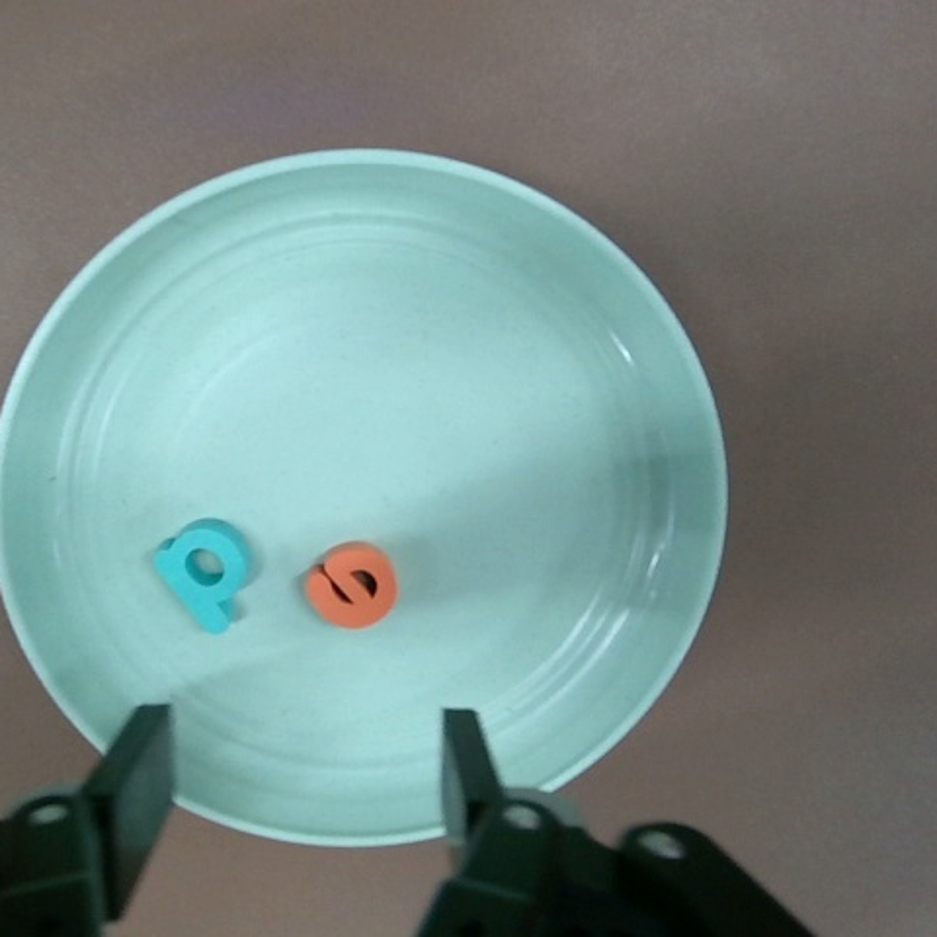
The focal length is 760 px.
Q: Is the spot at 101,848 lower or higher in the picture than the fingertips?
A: In the picture, the spot at 101,848 appears lower than the fingertips.
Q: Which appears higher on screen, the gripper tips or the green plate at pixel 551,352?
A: The green plate at pixel 551,352 is higher in the photo.
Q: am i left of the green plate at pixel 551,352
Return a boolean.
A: true
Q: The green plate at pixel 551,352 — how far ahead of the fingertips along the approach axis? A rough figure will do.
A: 2 inches ahead.
